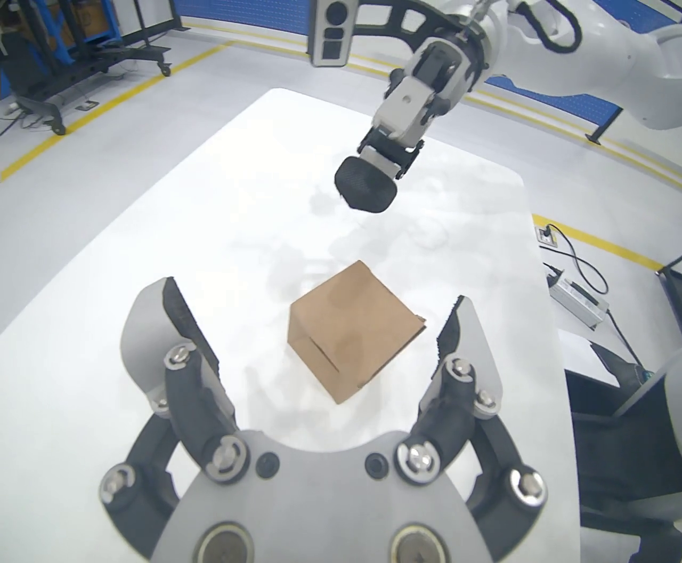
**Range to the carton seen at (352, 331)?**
Its depth is about 7.5 inches.

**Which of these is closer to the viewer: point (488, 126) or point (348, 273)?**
Point (348, 273) is in front.

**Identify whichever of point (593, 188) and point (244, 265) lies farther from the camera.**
Point (593, 188) is the farther one.

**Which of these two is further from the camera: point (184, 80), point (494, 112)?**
Point (494, 112), by depth.

